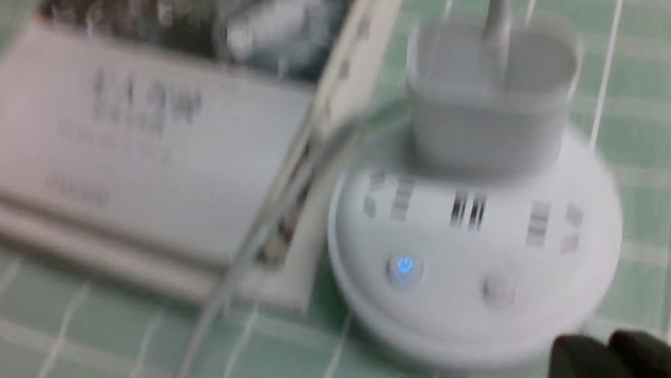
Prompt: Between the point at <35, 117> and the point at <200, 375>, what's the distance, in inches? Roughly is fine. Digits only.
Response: 7

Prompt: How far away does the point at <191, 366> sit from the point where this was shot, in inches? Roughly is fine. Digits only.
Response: 13

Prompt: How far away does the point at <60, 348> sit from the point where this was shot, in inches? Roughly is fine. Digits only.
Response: 14

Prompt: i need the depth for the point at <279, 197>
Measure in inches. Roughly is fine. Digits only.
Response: 14

